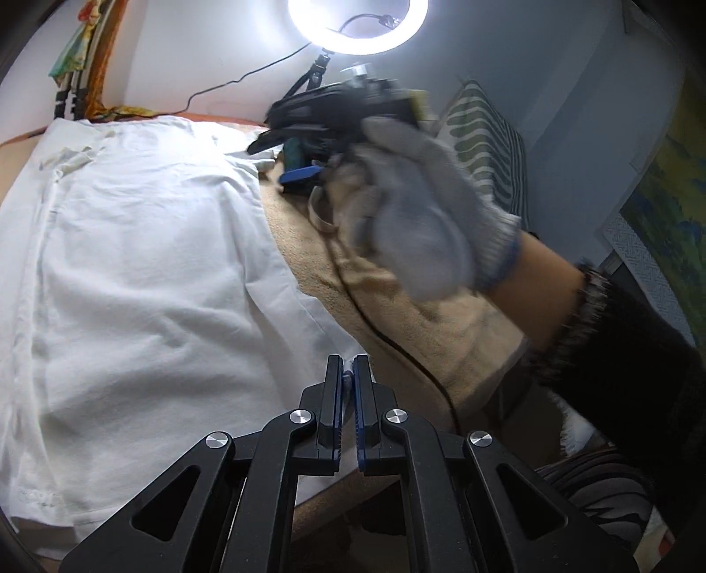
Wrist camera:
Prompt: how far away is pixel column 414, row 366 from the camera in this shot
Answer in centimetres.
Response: 21 cm.

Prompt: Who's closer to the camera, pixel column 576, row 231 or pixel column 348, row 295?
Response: Pixel column 348, row 295.

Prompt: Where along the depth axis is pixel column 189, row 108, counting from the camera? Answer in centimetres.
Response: 36 cm.

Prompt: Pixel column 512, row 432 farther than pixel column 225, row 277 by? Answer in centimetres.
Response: 49 cm.

